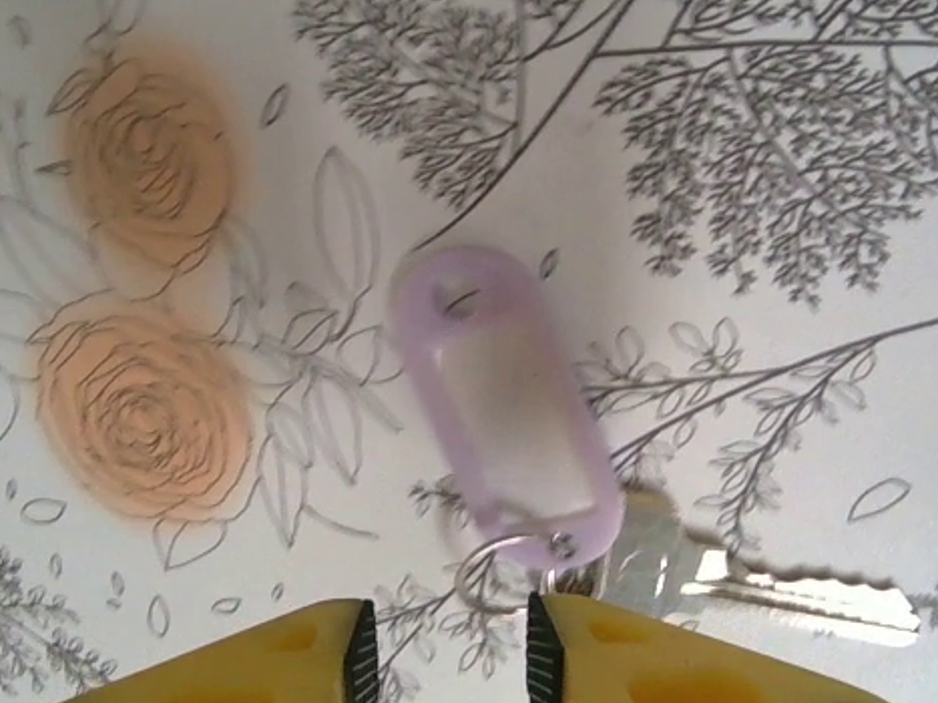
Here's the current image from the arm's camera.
Q1. how much further does the gripper need to advance to be level with the pale lilac key tag located at (487, 364)
Round it.
A1. 1 inch

